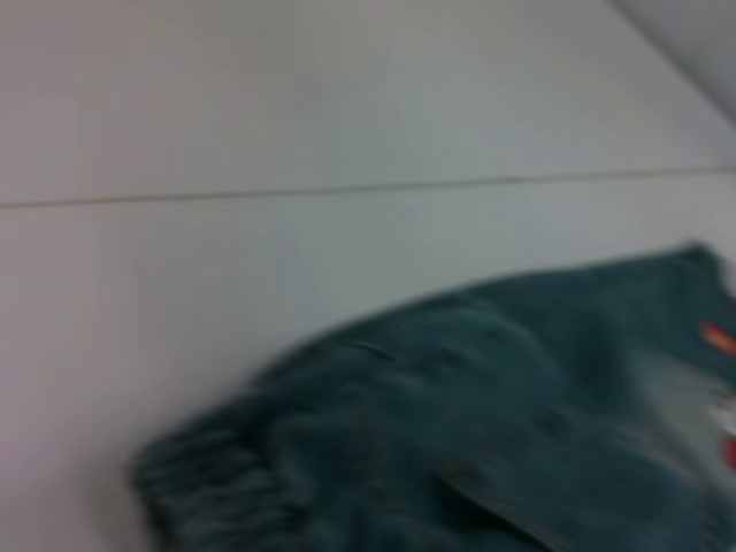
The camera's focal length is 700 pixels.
Q: distance between pixel (490, 350) and pixel (559, 301) in centimetres? Round it. Format: JSON

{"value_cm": 9}

Q: distance between pixel (286, 60) and pixel (132, 276) in centimetres? Round it. Format: JSON

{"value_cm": 26}

Q: distance between pixel (319, 328) and pixel (115, 182) in centimetres? Round it. Format: JSON

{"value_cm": 13}

